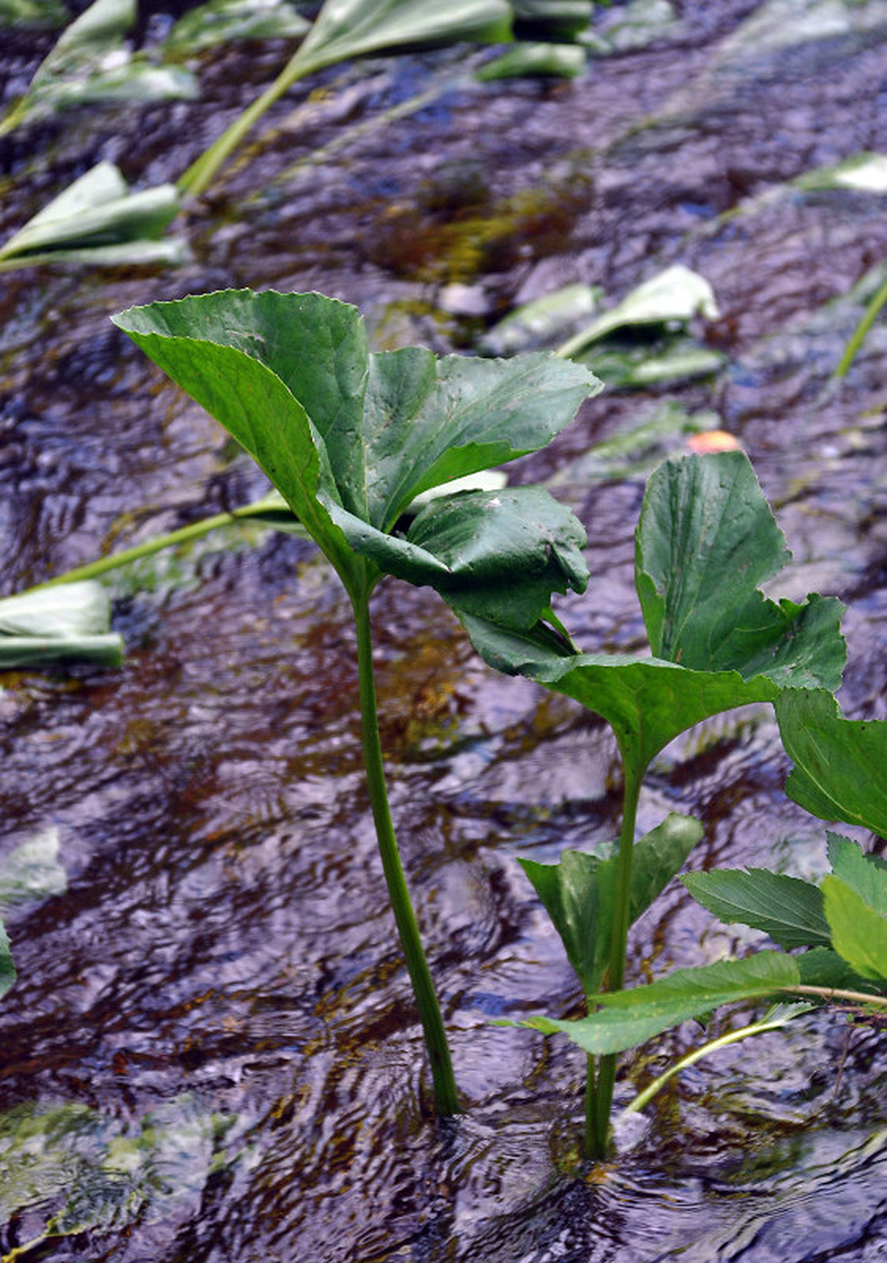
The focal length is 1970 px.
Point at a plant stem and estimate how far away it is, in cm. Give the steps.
Pixel: (395, 873)
Opposite edges: (352, 599), (447, 1110)
Size in the image = sqrt((447 - 352)^2 + (1110 - 599)^2) = 520 px
Actual size: about 28.0 cm
Depth = focal length * actual size / size in the image = 1970 * 28.0 / 520 = 106.1 cm
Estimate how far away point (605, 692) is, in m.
0.969
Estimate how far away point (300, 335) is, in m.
1.020
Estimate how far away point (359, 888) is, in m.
1.363
